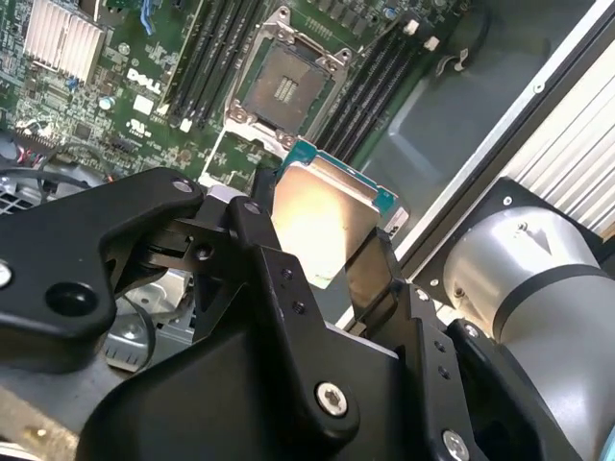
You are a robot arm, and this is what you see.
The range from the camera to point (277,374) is seven centimetres.
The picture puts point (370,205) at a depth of fifteen centimetres.
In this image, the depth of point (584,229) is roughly forty-two centimetres.
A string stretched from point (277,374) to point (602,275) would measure thirty-seven centimetres.
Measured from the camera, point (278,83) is thirty-one centimetres away.
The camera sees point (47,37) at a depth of twenty-seven centimetres.
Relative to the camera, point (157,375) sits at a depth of six centimetres.
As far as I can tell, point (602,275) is thirty-three centimetres from the camera.
